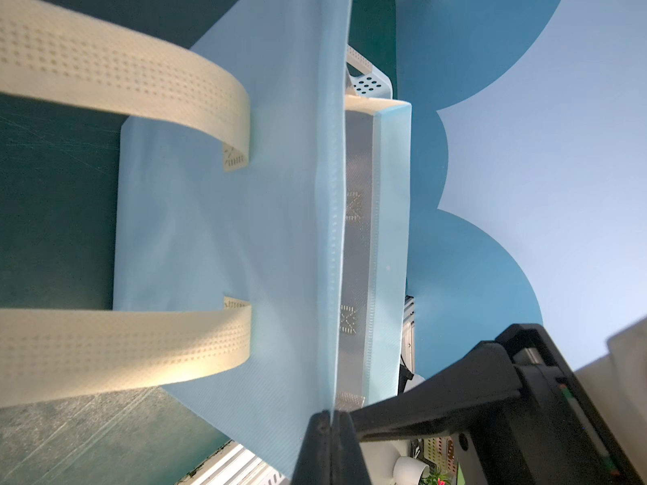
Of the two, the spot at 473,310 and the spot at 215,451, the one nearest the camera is the spot at 215,451.
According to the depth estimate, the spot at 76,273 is 26.3 centimetres from the camera.
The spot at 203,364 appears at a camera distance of 10.6 centimetres.
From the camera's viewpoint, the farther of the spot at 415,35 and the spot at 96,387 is the spot at 415,35.
